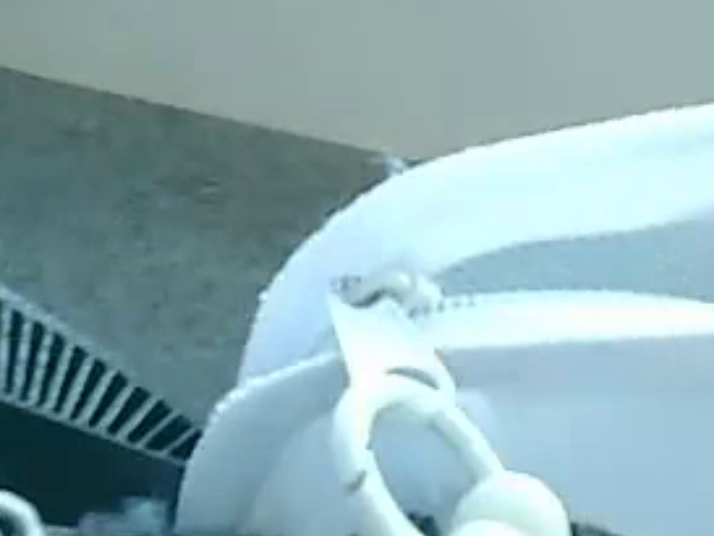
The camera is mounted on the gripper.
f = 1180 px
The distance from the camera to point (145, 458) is 0.181 m.
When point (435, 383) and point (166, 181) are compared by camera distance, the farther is point (166, 181).
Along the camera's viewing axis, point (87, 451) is 0.175 m out.
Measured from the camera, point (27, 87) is 0.593 m away.
